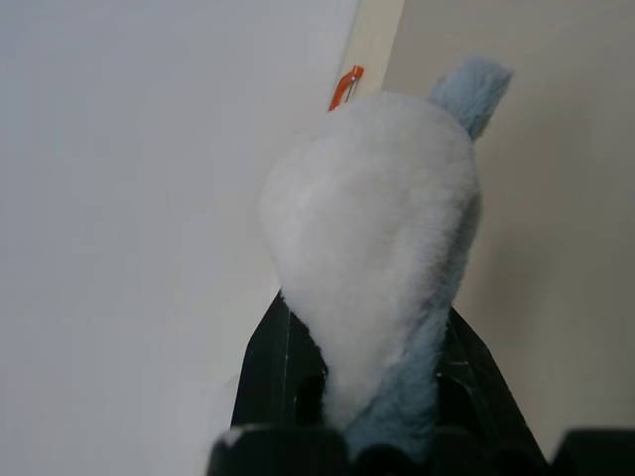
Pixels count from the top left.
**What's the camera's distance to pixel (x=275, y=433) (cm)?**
5.0 cm

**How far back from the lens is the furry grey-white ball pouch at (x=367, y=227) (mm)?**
59 mm

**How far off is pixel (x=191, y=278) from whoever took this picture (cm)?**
52.6 cm

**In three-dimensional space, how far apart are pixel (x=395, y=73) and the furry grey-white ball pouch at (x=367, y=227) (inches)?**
14.2 in

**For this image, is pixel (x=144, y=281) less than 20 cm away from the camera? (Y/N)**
N

